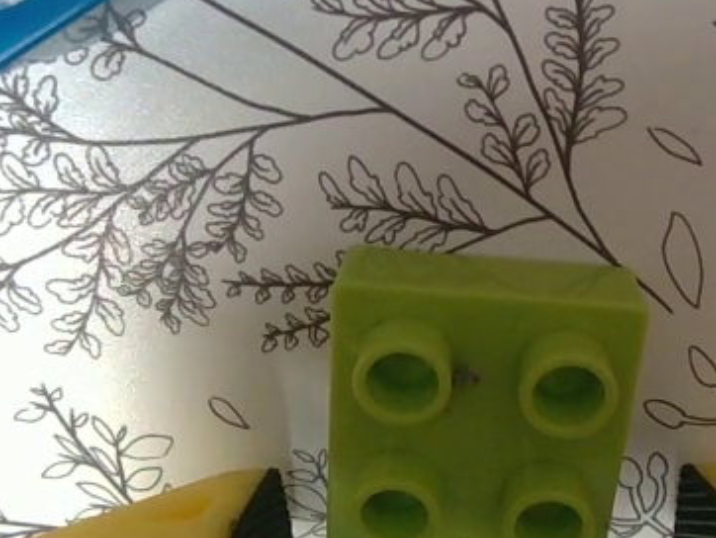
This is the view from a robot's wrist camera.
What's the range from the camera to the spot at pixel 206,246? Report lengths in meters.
approx. 0.088 m
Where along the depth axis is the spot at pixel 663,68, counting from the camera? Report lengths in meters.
approx. 0.072 m
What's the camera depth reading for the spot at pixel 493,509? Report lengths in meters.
approx. 0.083 m
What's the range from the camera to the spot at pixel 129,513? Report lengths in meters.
approx. 0.085 m
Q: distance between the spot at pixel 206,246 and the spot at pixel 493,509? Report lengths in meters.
approx. 0.042 m
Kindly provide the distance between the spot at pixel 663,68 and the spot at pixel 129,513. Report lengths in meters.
approx. 0.070 m
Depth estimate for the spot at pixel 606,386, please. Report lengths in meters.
approx. 0.072 m
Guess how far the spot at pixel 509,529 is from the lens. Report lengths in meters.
approx. 0.080 m
